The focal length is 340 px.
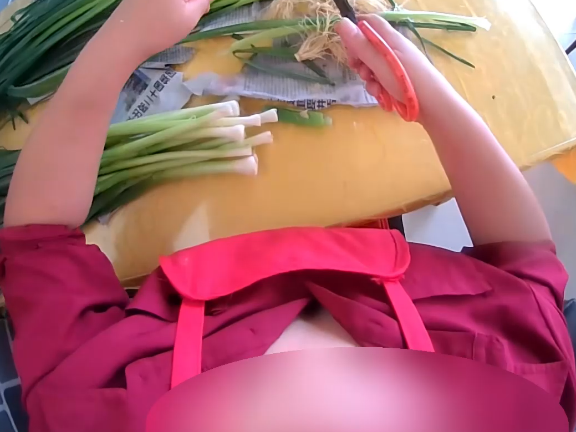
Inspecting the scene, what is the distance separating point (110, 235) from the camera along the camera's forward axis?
400mm

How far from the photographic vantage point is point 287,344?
219 millimetres

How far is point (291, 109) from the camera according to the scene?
387 millimetres

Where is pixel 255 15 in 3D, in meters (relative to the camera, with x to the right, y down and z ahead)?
(-0.046, -0.276, 0.413)

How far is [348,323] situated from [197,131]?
252 mm

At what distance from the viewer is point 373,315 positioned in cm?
22.4

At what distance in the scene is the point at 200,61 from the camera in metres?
0.410

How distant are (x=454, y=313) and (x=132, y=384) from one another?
9.18 inches

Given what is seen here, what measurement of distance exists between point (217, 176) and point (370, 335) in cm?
25.0

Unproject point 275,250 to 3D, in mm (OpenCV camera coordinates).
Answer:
(-10, 28, 271)

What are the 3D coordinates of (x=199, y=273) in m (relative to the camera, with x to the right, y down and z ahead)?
(-0.071, 0.047, 0.267)

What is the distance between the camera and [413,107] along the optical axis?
0.259 m

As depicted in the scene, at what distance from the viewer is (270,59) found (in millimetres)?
401

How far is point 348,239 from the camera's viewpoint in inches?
12.40

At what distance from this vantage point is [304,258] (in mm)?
257

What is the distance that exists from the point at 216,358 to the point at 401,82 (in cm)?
24.6

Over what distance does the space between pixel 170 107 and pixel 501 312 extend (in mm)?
428

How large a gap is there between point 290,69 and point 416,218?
708mm
